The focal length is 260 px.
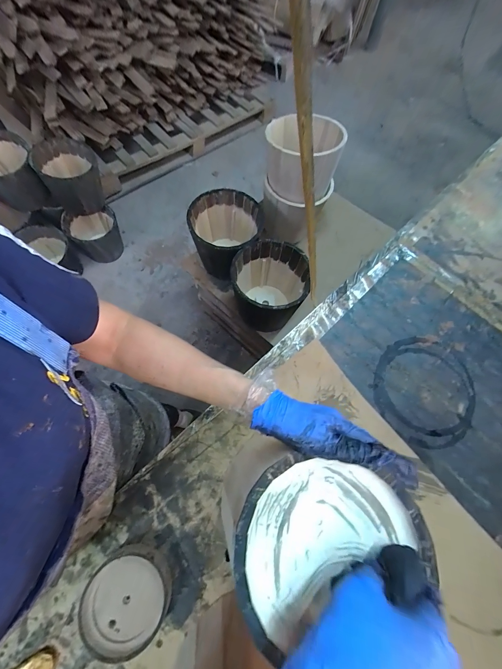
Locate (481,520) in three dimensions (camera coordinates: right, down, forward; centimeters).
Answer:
(36.1, 29.2, 41.4)

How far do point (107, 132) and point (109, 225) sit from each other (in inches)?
16.49

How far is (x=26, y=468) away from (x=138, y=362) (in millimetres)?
143

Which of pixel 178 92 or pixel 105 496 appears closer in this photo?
pixel 105 496

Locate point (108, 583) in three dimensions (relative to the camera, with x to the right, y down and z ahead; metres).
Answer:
(-0.191, 0.336, 0.355)

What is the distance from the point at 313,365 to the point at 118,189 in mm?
1474

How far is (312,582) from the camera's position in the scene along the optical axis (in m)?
0.23

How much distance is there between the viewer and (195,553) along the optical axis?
39.4cm

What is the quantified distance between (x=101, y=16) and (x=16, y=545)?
184.6 centimetres

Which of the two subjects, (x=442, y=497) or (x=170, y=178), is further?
(x=170, y=178)

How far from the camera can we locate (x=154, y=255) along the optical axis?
140.1cm

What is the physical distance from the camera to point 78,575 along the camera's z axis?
1.224 feet

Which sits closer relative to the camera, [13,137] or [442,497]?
[442,497]

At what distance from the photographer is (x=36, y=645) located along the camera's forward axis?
1.126 ft

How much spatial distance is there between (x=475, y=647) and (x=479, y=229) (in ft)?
2.39

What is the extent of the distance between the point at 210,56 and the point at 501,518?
2109 millimetres

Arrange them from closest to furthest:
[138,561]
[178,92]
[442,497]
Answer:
[138,561] < [442,497] < [178,92]

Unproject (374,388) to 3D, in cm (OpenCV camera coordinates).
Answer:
(22.5, 9.9, 48.3)

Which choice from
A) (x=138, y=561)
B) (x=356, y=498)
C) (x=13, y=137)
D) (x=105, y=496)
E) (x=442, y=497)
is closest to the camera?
(x=356, y=498)

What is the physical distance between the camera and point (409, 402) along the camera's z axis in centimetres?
47.4

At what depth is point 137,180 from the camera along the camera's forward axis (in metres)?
1.40

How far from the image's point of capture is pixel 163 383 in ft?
1.00

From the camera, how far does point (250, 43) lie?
152.9 cm
